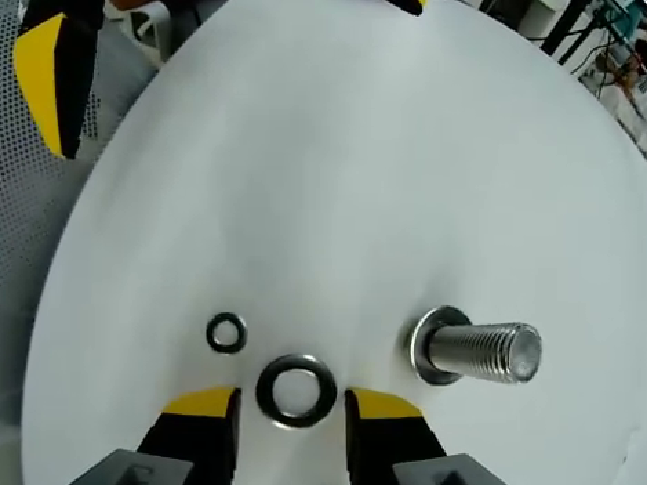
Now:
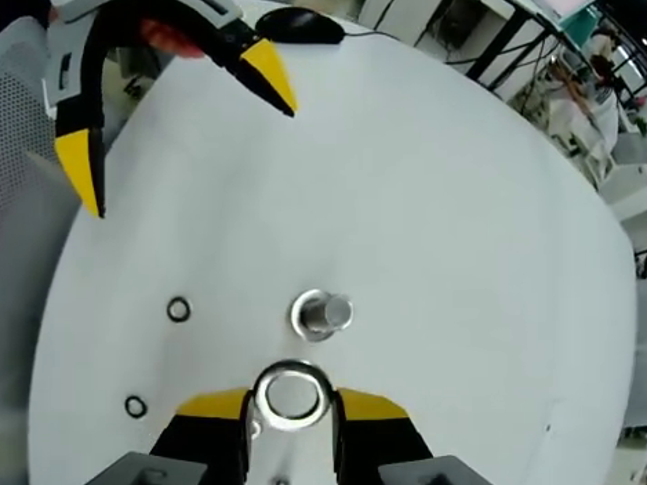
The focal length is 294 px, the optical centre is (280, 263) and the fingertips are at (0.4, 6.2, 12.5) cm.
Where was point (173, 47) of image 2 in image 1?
out of view
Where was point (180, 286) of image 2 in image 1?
[227, 299]
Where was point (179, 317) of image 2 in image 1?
[227, 345]
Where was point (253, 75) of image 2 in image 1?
out of view
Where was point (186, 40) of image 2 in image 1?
out of view
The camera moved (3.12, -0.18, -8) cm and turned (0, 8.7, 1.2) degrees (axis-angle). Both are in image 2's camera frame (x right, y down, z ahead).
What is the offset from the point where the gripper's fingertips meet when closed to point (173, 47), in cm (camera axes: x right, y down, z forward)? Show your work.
Match in image 1: out of view, so can't triangulate
Depth ~ 14.9 cm
Right of the camera ~ -7.3 cm
Down from the camera ~ -14.5 cm
Offset = (right, down, depth) - fingertips = (-7.3, -14.5, 14.9) - (0.4, 6.2, 12.5) = (-7.7, -20.7, 2.4) cm
Between the fingers? no
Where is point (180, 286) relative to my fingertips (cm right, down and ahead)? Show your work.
Match in image 1: (227, 299)
Lens distortion: too large to triangulate
Depth ~ 20.9 cm
Right of the camera ~ -7.5 cm
Down from the camera ~ 1.7 cm
Offset = (right, down, depth) - fingertips = (-7.5, 1.7, 20.9) - (0.4, 6.2, 12.5) = (-7.9, -4.5, 8.4) cm
Between the fingers? no
